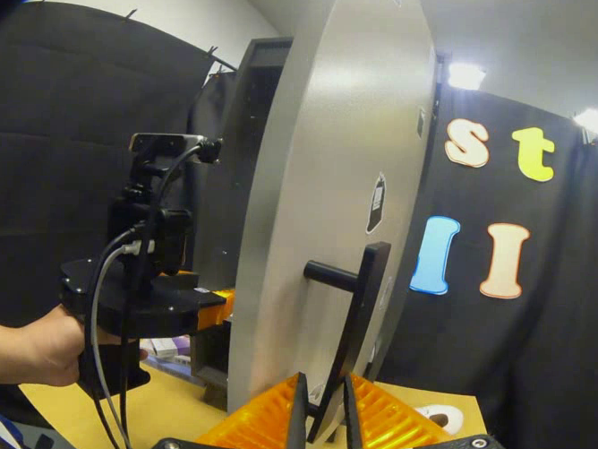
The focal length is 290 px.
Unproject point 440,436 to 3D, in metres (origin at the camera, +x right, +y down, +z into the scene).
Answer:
(0.043, 0.075, 0.059)

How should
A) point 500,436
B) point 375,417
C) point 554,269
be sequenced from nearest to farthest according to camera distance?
point 375,417
point 500,436
point 554,269

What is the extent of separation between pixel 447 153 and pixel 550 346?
89.1 centimetres

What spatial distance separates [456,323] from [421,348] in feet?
0.479

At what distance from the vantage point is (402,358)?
77.3 centimetres

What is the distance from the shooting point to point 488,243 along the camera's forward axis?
0.830 metres

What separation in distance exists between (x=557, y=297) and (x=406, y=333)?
57.5 cm

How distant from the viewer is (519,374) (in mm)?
630

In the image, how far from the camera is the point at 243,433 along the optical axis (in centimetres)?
6.9

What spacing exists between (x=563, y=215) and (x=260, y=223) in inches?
49.32

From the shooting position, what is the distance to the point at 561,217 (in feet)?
2.560

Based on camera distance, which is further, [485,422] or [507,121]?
[507,121]

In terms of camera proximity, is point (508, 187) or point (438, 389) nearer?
point (438, 389)

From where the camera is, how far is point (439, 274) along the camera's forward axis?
32.70 inches

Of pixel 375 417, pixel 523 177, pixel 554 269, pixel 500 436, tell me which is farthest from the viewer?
pixel 523 177

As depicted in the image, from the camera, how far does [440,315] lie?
31.02 inches

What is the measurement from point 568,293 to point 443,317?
480 millimetres

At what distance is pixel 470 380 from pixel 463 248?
0.516m

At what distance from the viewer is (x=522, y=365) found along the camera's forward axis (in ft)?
2.109

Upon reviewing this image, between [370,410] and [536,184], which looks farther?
[536,184]

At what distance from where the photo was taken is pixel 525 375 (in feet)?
1.986

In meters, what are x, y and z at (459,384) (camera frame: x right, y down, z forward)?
(0.522, 0.592, 0.699)

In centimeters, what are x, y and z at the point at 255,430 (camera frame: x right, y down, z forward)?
(-1.6, 7.6, 7.1)
